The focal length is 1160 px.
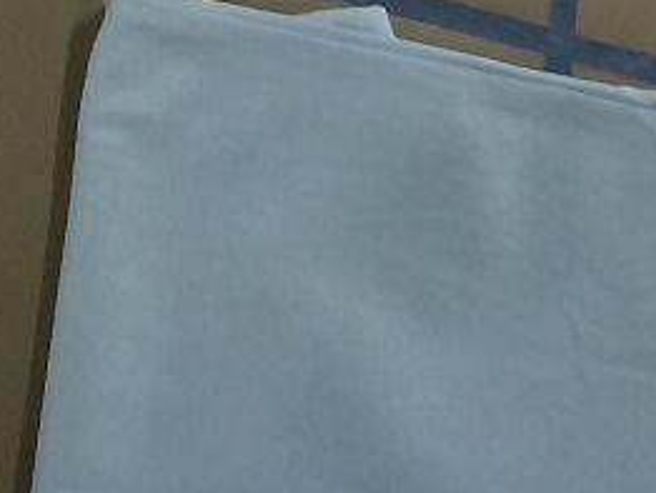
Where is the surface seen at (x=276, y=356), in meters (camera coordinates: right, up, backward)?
(-0.015, -0.032, -0.343)

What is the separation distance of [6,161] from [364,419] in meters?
0.128

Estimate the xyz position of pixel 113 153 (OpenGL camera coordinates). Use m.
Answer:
(-0.062, 0.027, -0.335)

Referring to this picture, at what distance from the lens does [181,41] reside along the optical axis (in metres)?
0.347

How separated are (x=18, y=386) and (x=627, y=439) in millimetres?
186

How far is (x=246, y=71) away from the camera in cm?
35.2

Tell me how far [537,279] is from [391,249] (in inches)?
1.92

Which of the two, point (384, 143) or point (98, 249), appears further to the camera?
point (384, 143)

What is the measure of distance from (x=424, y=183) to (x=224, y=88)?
0.227ft

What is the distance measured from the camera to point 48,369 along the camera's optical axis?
0.322 m

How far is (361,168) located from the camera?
1.179 feet

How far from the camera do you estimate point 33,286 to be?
0.325 m

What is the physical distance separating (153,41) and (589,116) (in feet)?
0.480

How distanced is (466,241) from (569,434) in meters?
0.065

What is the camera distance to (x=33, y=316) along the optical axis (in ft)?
1.063

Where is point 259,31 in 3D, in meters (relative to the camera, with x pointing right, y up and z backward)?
(-0.021, 0.066, -0.355)

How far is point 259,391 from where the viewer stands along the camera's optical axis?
34.0cm

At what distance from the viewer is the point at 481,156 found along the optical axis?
1.227 ft

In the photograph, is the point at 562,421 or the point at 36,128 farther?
the point at 562,421

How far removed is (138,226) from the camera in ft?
1.099

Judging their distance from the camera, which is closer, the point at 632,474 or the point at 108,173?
the point at 108,173
